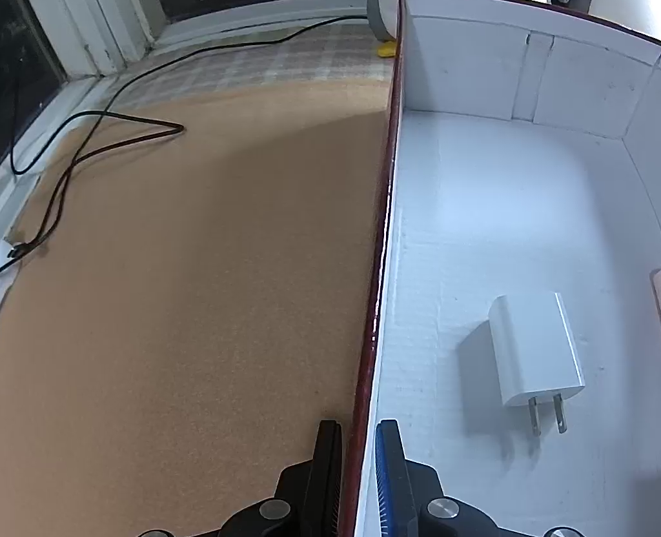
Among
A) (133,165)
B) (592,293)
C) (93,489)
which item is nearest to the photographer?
(93,489)

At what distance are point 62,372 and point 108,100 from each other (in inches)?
13.56

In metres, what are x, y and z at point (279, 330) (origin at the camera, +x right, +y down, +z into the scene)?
(-0.025, 0.030, 0.196)

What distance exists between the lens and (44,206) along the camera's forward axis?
296mm

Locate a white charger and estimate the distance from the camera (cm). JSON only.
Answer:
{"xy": [534, 353], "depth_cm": 14.8}

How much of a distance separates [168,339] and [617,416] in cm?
23.7

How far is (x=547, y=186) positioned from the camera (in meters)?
0.229

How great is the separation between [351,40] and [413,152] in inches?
8.31

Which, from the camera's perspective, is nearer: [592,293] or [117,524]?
[117,524]

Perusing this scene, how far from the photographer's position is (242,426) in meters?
0.171

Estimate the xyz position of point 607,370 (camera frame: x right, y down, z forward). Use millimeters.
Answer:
(139, 46, 160)

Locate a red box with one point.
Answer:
(383, 263)

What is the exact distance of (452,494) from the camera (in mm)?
141

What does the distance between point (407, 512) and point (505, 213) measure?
192 mm

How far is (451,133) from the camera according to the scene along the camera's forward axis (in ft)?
0.864

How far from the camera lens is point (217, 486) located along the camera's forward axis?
0.512 ft

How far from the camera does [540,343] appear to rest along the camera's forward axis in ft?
0.493

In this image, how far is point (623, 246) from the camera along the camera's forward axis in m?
0.198

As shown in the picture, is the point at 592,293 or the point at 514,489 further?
the point at 592,293
